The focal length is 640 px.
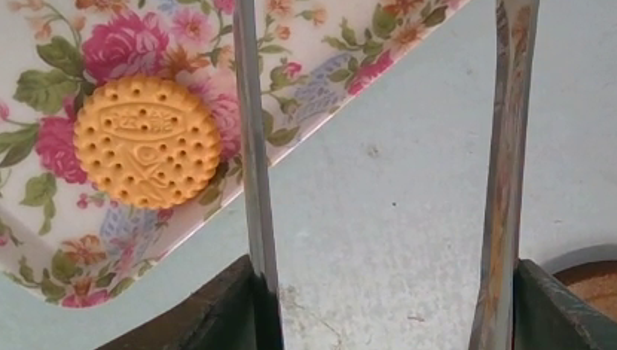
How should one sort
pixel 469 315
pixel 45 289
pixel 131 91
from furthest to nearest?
pixel 469 315
pixel 45 289
pixel 131 91

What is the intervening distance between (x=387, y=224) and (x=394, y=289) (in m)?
0.030

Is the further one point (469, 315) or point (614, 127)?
point (469, 315)

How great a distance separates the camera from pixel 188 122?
22.8 cm

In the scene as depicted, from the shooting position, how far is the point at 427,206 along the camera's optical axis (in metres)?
0.252

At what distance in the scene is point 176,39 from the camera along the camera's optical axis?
0.749ft

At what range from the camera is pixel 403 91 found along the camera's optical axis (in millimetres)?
236

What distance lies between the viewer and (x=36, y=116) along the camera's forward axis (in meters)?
0.238

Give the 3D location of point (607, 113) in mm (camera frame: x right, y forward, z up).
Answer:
(117, 238, 24)

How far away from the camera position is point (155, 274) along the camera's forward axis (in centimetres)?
26.3

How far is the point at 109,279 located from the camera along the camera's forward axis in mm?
251

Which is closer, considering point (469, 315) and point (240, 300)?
point (240, 300)

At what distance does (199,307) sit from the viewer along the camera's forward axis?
0.114 metres

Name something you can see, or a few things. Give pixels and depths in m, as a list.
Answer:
- orange biscuit [150,140]: 0.230 m

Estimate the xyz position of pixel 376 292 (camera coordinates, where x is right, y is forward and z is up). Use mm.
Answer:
(29, 266, -49)

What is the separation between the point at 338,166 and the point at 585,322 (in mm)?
156

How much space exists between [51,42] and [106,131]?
0.035m

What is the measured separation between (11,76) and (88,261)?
0.237 ft
